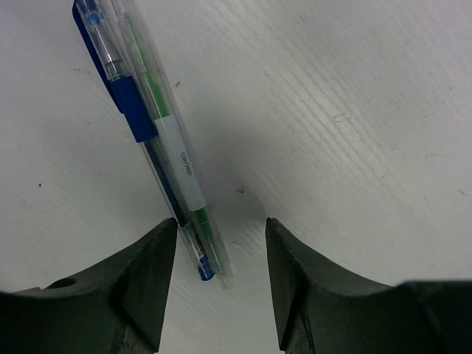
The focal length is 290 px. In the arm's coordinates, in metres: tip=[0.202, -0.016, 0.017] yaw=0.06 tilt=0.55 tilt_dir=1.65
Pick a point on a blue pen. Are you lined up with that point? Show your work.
Blue pen: at (94, 27)
Spot straight below the gripper: (225, 220)
Offset right in the image ≈ -0.056 m
Offset up in the image ≈ 0.094 m
Image right, in the arm's axes = (cos(yaw), sin(yaw)) = (cos(0.06), sin(0.06)) = (0.998, 0.060)
Image up, in the arm's axes = (-sin(yaw), cos(yaw)) = (-0.060, 0.998)
Move = offset right × image right + offset up × image up = -0.056 × (0.998, 0.060) + 0.094 × (-0.060, 0.998) = (-0.062, 0.090) m
New position = tip + move = (0.202, -0.016) + (-0.062, 0.090) = (0.140, 0.074) m
Distance to move = √((-0.062)² + 0.090²) = 0.109 m
Lined up (within 0.02 m)? 0.109 ≥ 0.02, so no
